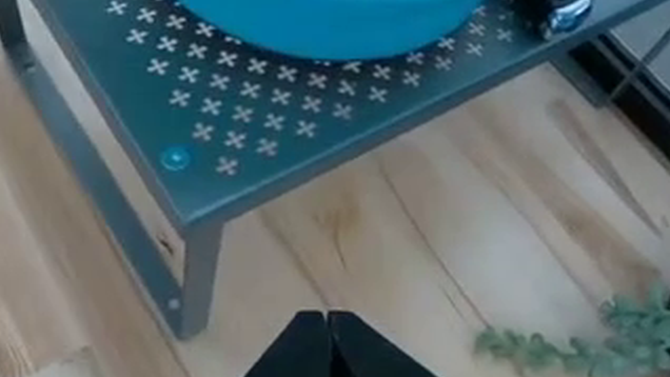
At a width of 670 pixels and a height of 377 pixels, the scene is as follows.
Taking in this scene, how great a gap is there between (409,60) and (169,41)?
0.298 feet

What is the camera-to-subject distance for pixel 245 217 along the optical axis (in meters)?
0.37

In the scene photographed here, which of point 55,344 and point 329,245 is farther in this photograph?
point 329,245

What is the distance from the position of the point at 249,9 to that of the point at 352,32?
34 mm

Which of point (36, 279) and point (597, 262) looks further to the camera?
point (597, 262)

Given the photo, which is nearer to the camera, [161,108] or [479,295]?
[161,108]

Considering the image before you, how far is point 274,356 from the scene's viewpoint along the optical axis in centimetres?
8.5

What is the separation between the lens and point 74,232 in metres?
0.35

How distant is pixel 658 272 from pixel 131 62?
320mm

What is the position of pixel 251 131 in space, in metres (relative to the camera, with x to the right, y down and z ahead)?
(-0.029, -0.019, 0.236)

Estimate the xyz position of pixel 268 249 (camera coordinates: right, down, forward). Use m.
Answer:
(-0.037, 0.033, 0.365)

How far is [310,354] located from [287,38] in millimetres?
161

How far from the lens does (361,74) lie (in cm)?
25.9

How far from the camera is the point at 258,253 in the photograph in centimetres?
36.2

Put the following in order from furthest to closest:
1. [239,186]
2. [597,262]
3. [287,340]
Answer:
[597,262]
[239,186]
[287,340]

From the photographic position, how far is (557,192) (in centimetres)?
42.3

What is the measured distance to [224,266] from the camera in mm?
355

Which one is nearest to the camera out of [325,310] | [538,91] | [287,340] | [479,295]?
[287,340]

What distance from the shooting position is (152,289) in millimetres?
339

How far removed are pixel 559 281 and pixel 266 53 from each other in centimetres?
22.7

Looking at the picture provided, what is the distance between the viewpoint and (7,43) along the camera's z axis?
392mm

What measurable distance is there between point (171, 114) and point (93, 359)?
0.15m

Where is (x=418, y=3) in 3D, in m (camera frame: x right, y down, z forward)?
(0.024, -0.055, 0.209)
